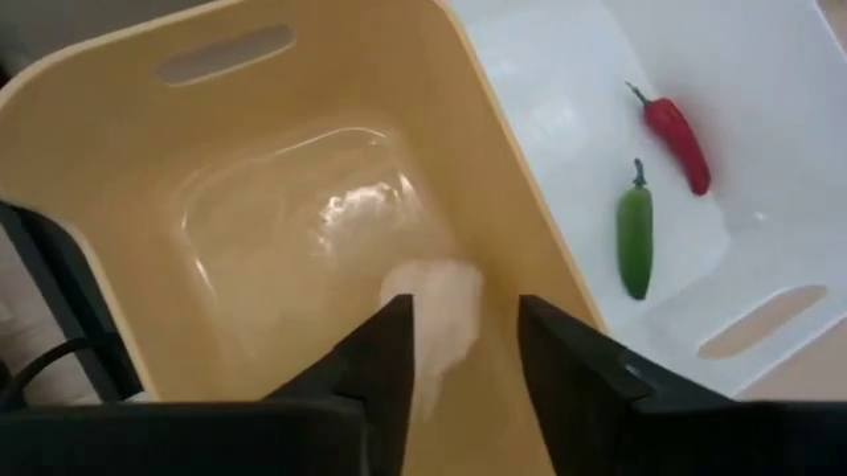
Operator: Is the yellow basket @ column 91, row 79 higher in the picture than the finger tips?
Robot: yes
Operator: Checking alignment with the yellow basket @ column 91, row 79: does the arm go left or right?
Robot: left
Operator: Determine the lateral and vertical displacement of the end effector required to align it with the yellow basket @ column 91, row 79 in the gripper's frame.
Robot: left: 0.110 m / up: 0.058 m
